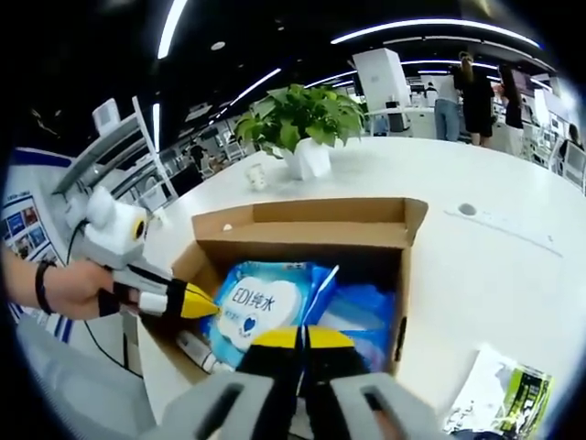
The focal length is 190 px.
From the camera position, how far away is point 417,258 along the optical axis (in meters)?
0.230

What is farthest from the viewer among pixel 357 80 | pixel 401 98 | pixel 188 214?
pixel 357 80

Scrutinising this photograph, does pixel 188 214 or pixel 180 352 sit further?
pixel 188 214

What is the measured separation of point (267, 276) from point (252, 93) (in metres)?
6.640

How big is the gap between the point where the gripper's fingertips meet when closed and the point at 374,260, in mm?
65

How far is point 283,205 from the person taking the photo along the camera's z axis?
365 mm

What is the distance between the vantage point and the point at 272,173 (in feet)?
2.604

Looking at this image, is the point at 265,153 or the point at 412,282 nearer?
the point at 412,282

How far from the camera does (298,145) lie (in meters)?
0.502

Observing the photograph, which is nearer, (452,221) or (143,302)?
(143,302)

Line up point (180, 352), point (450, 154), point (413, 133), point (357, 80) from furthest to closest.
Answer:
point (357, 80) → point (413, 133) → point (450, 154) → point (180, 352)

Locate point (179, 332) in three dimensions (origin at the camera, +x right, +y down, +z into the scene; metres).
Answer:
(-0.172, 0.137, 0.207)

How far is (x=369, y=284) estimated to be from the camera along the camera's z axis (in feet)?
0.532

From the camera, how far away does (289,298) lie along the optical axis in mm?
142

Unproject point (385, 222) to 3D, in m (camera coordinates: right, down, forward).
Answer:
(0.131, -0.020, 0.279)

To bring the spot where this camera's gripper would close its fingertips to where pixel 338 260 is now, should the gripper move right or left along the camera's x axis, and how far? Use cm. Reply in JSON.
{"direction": "right", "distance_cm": 2.2}

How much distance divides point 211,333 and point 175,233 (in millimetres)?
613

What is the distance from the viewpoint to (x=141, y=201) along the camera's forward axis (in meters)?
1.518

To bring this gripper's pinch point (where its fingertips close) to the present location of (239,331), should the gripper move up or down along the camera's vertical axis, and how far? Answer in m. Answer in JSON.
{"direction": "down", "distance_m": 0.027}

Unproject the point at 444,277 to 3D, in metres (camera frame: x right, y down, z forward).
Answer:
(0.180, 0.052, 0.189)

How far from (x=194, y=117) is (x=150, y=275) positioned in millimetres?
6293

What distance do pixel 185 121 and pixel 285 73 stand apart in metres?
3.325

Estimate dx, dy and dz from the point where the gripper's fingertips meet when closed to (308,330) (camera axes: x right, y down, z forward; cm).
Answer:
(-0.7, 0.0, -2.4)

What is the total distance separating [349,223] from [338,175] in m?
0.300

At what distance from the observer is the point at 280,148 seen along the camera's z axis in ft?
1.666

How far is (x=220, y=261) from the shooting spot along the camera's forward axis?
0.934 ft

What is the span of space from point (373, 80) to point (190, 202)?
5567mm
